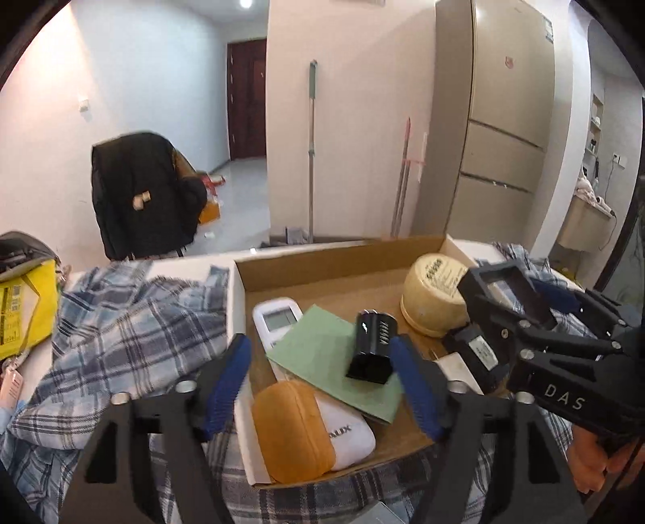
Is the camera closer to the spot at (392, 254) than to the spot at (526, 196)? Write 1 for yes and 0 for no. -> 1
How far is the spot at (255, 125) from me, looking through this camera? Reply in plain English. -> Relative to the camera, the spot at (255, 125) sits at a depth of 336.4 centimetres.
How far away from the viewer does the spot at (212, 369) sit? Reply in plain English. -> The distance from the camera to the spot at (212, 369) is 7.6 centimetres.
depth of the spot at (285, 120)
Reply in plain English. -> The distance between the camera and the spot at (285, 120) comes out to 119.3 centimetres.
Tell me how far into the scene the spot at (342, 437) sits, measured from the camera. Reply in plain English. -> The depth of the spot at (342, 437) is 12.8 centimetres.
Depth of the spot at (419, 95) from the viewer? Reply in plain English. -> The spot at (419, 95) is at a depth of 106.8 centimetres.
